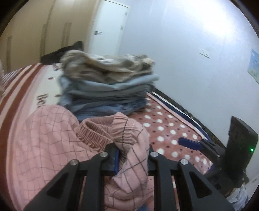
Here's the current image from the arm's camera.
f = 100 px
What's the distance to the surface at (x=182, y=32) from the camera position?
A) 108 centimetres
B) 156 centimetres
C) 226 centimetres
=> A
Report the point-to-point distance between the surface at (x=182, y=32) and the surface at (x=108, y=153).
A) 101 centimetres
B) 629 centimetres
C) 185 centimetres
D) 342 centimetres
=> C
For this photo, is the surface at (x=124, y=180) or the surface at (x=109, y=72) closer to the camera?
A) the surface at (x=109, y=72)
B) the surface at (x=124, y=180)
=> B
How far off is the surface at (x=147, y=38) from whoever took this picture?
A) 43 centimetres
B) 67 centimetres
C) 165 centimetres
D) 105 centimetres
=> C
